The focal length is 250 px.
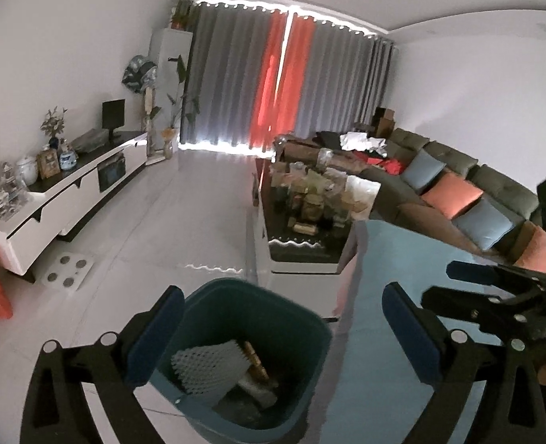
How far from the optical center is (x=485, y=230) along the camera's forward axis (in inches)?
47.75

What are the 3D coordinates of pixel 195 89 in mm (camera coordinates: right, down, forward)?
(-1174, -1961, 3127)

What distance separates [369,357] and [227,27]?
3922mm

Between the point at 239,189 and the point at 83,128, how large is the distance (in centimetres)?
166.4

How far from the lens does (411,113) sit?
279.0cm

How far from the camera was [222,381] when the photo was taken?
0.30m

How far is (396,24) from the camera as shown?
7.378 ft

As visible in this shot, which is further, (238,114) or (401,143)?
(238,114)

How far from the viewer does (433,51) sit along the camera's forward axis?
2155mm

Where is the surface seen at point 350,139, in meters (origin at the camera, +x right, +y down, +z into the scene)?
(0.992, -1.062, 2.927)

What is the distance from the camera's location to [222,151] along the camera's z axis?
350.3cm

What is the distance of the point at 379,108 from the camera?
3.35 m

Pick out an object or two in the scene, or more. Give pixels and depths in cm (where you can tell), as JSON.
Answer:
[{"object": "brown wrapper", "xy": [255, 357], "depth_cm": 34.7}, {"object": "teal trash bin", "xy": [251, 292], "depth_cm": 33.0}, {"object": "light blue tabletop", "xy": [384, 357], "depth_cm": 19.7}, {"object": "white low cabinet", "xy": [62, 206]}, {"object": "cluttered dark coffee table", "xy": [304, 246], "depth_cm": 95.3}, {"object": "white foam net", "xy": [209, 369]}]

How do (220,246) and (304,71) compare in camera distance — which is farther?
(304,71)

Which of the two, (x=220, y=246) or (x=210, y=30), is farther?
(x=210, y=30)

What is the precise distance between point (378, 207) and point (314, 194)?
1.09 m

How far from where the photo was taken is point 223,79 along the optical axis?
10.193ft

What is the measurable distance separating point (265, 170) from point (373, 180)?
112.7cm
